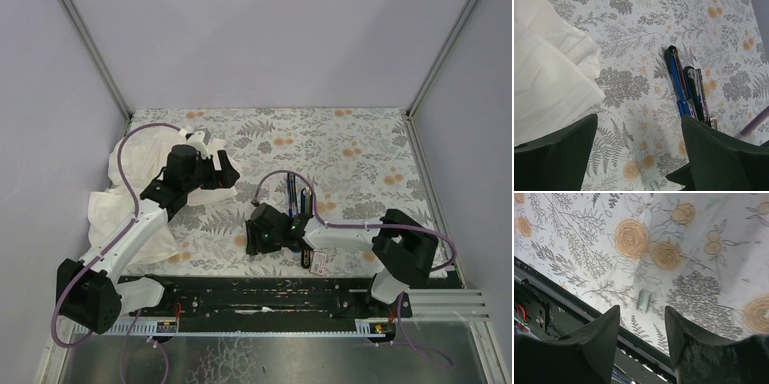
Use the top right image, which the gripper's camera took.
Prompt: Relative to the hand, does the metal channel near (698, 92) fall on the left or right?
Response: right

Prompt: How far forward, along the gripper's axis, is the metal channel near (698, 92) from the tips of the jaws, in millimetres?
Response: 182

